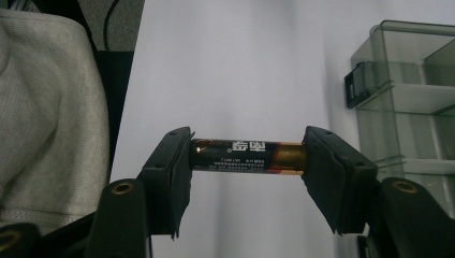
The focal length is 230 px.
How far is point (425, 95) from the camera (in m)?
0.157
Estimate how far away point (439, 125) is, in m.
0.179
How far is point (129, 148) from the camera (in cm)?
16.9
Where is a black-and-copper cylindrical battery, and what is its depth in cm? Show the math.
Location: (218, 155)
Endpoints: (190, 154), (304, 159)
Apparent span = sqrt((304 - 190)**2 + (159 - 154)**2) = 114 px
True span ~ 4.2 cm
Depth = focal length * true span / apparent span = 230 * 4.2 / 114 = 8.5 cm
